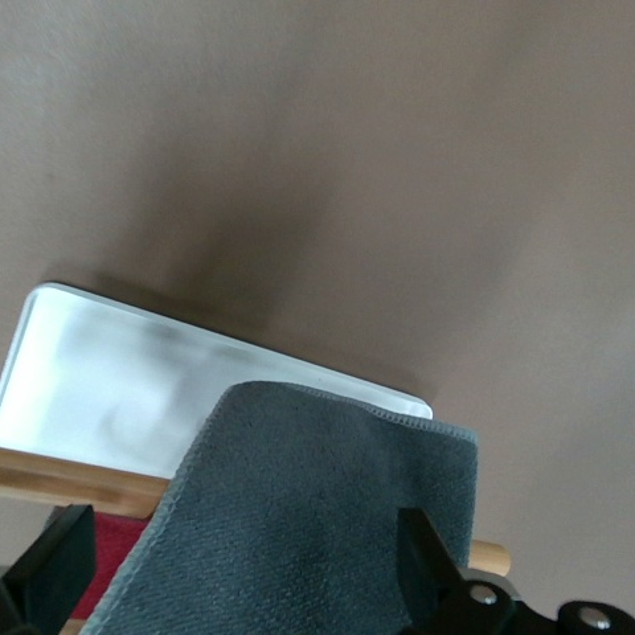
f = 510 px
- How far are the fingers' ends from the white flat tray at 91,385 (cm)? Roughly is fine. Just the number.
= 13
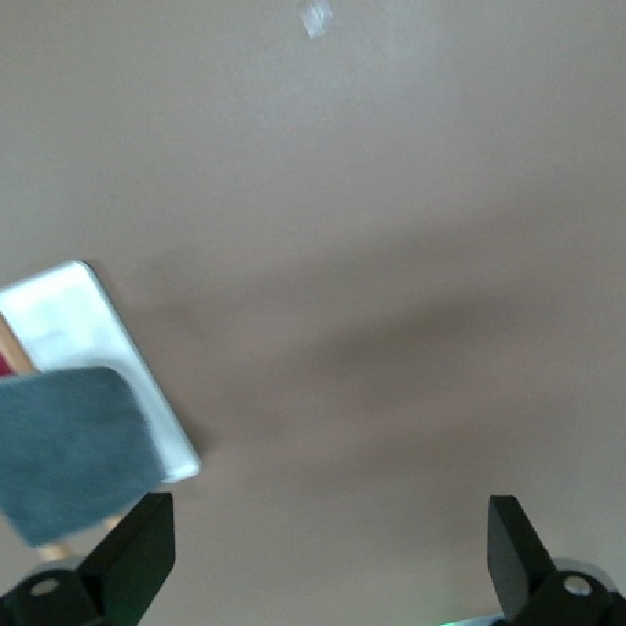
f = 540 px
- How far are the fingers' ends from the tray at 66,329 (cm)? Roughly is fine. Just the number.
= 44
